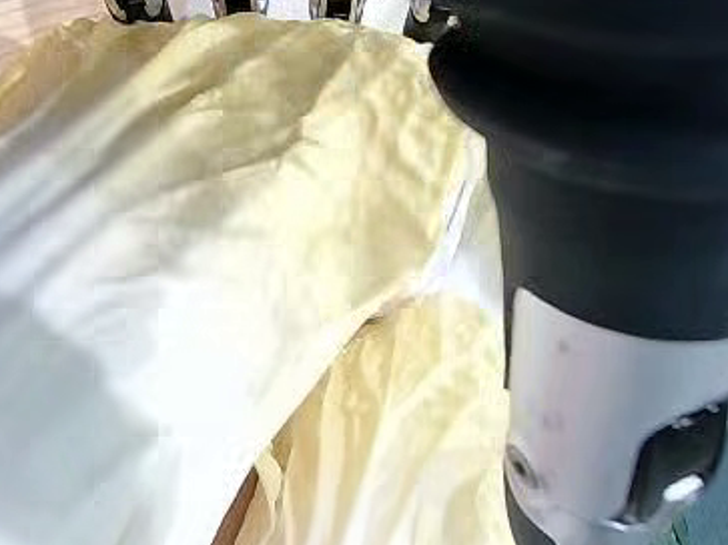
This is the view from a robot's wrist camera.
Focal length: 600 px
**Question:** please estimate depth for pixel (57, 413)
In millimeters, please.
**Answer:** I'd estimate 103mm.

**Question:** Camera distance of pixel (33, 439) in millimeters?
**Answer:** I'd estimate 100mm.

**Question:** Please determine whether pixel (339, 493) is closer to the camera than pixel (632, 457). Reply YES or NO.
**Answer:** NO

**Question:** How far is pixel (343, 13) from me, looking through this camera in millimeters?
**Answer:** Close to 146mm.

**Question:** Identify whichever of pixel (534, 165) and pixel (678, 459) lies farther from the camera.
**Answer:** It's pixel (678, 459).

